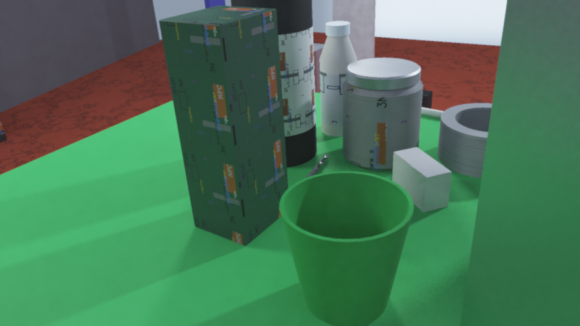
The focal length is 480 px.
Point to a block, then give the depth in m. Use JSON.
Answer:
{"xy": [422, 178], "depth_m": 0.453}

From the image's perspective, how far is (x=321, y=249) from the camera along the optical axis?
299 mm

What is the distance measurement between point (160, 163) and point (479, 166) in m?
0.373

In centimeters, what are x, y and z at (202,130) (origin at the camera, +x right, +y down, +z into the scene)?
(-7.3, -2.7, 39.9)

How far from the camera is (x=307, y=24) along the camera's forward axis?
0.511 meters

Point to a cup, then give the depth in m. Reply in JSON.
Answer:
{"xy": [343, 265], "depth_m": 0.302}

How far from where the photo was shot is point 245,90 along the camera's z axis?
15.04 inches

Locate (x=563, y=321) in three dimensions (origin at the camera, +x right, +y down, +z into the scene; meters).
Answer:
(0.145, 0.084, 0.254)

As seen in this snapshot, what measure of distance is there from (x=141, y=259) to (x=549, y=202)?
12.86 inches

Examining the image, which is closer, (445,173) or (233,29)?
(233,29)

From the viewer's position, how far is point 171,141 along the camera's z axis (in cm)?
65.4

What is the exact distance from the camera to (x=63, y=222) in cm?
48.5

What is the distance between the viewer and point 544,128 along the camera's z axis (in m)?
0.226

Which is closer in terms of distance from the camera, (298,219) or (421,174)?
(298,219)

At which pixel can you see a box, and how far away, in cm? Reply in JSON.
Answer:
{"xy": [229, 116], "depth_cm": 37.4}

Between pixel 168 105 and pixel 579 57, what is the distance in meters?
0.667

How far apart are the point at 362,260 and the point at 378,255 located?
0.036 ft

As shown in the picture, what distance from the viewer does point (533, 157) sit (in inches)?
9.23

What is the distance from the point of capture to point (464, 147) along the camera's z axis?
0.514 metres

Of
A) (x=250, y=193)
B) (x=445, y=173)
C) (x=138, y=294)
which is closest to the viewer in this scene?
(x=138, y=294)
